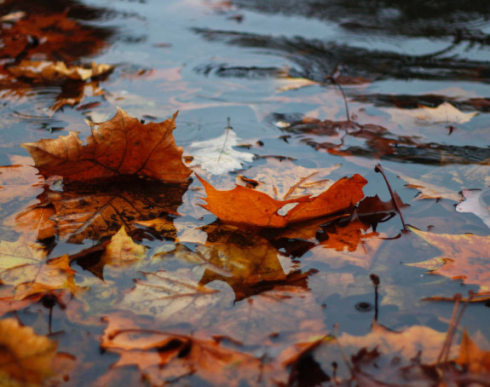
From the lens, the maple leaf located at [112, 152] is about 0.535 m away.
From the lens, the point at [354, 326] is about 0.423 m away.
From the lens, the point at [116, 202] is about 0.523 m away.
From the lens, the point at [377, 245] is about 0.484 m away.
From the lens, the point at [390, 177] is about 0.578 m away.
